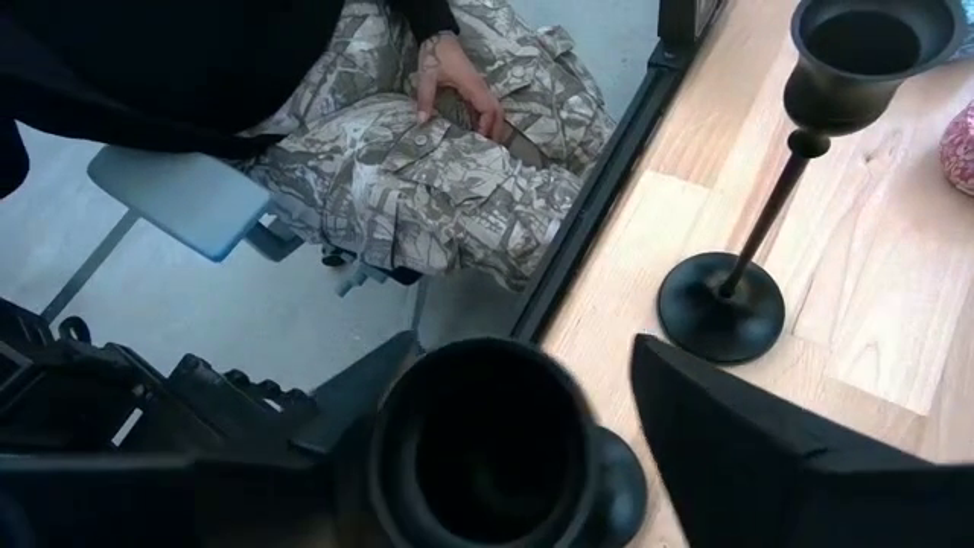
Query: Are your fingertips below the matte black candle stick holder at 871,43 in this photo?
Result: yes
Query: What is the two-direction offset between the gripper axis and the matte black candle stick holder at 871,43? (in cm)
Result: 8.1 centimetres to the right; 6.5 centimetres up
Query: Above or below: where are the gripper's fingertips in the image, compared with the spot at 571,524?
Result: above
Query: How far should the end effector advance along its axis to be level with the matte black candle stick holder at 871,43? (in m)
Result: 0.033 metres
